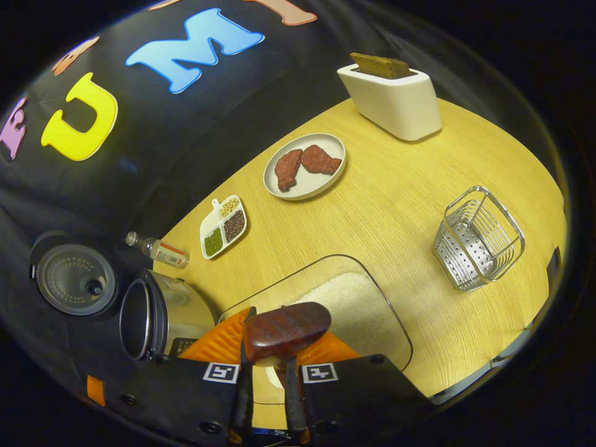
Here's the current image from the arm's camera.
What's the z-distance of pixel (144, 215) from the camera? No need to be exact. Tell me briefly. Somewhere near 57 cm.
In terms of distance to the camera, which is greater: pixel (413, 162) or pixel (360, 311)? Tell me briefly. pixel (413, 162)
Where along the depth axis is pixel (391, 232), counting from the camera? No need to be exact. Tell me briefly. Somewhere near 28 cm.
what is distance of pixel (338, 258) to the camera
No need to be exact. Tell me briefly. Around 31 cm.
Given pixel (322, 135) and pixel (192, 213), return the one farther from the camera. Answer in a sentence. It's pixel (192, 213).
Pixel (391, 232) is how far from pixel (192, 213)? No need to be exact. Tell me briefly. approx 62 cm
